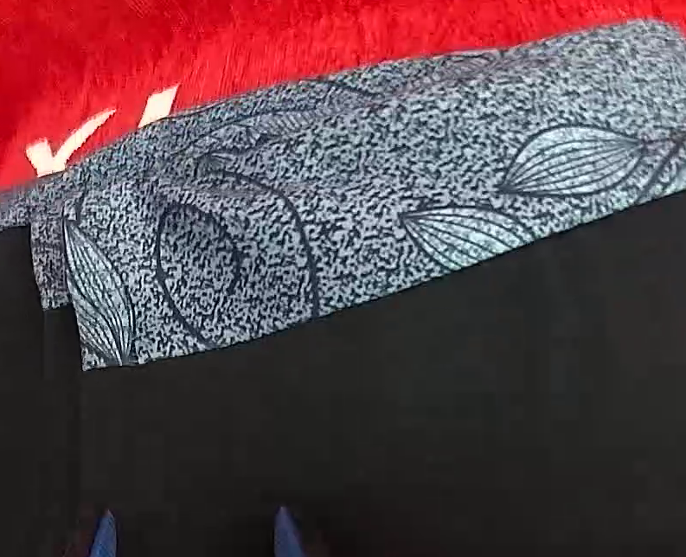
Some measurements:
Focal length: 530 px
Q: Could you tell me how far apart point (100, 274) and the grey patterned waistband at (379, 187) really are?
A: approximately 7.9 cm
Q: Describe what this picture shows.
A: A black piece of fabric with a grey, leaf-patterned band lies on a fuzzy red surface with some white markings, and two blue gripper tips show at the bottom edge.
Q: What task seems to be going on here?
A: Handling or folding fabric
Q: How far does point (99, 374) lie from the point of view of this shot?
A: approximately 14.0 cm
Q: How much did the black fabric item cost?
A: I can't tell its price from the photo.
